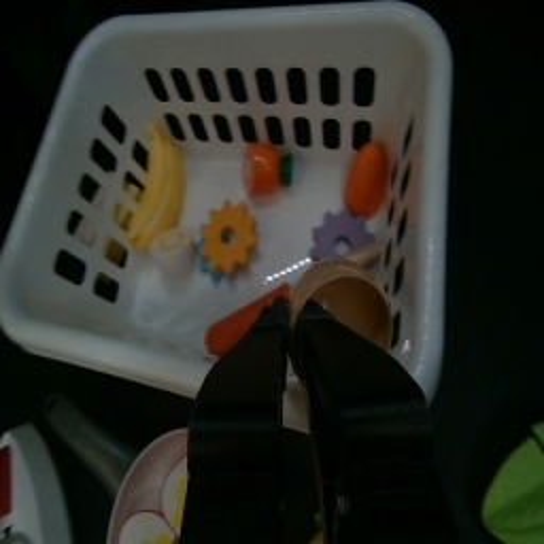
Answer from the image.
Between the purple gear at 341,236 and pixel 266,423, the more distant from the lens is the purple gear at 341,236.
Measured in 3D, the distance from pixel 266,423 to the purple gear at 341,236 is 22 cm.
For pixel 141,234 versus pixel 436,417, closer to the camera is pixel 436,417.
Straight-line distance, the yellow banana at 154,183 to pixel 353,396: 28 cm.
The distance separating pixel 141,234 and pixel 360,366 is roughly 27 cm.
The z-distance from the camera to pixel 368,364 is 9 cm.
